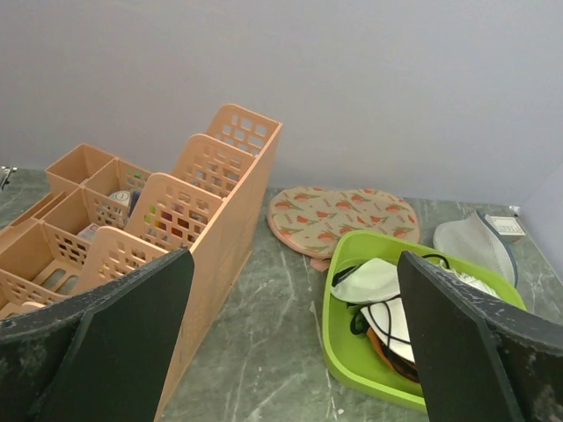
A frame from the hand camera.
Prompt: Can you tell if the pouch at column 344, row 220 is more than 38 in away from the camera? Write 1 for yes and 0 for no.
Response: 0

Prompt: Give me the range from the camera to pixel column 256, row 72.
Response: It's about 0.631 m away.

